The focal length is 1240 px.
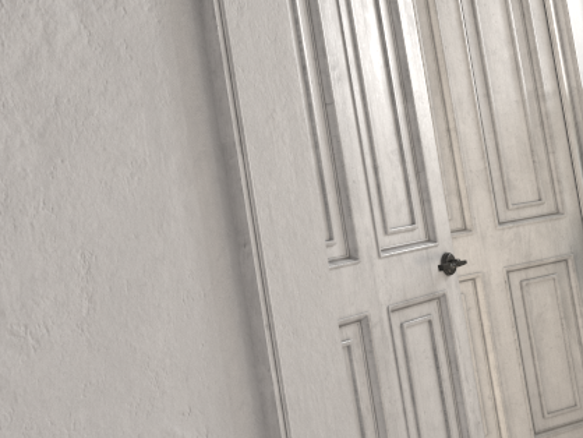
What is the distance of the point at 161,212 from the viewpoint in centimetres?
321

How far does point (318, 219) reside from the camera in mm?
3747

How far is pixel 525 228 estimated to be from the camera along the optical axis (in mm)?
5090

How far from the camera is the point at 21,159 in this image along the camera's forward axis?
2865mm

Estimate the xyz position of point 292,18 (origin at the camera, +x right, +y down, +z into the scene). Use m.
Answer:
(0.00, -0.63, 3.84)

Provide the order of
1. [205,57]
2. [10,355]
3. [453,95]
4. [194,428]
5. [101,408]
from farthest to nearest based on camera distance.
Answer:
[453,95] > [205,57] > [194,428] > [101,408] > [10,355]

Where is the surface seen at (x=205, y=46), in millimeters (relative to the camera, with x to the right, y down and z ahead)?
(-240, -482, 3433)

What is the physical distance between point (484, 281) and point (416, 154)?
34.5 inches

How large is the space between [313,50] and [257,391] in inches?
44.2

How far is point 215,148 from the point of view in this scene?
341 cm

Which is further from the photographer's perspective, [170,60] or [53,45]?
[170,60]

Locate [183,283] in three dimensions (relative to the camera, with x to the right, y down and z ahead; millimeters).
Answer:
(-281, 167, 3244)

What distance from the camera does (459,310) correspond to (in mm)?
4371

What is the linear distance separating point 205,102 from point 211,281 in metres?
0.49

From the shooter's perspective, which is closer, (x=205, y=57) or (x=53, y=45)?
(x=53, y=45)

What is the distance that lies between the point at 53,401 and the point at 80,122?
0.67 metres

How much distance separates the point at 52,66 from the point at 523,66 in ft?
8.92

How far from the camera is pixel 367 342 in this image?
391 cm

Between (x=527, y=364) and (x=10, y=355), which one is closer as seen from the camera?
(x=10, y=355)

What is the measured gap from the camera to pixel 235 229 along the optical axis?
3.43 m

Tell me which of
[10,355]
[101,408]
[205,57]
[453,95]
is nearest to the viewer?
[10,355]

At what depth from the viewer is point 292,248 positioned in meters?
3.63

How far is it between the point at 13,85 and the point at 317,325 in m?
1.25
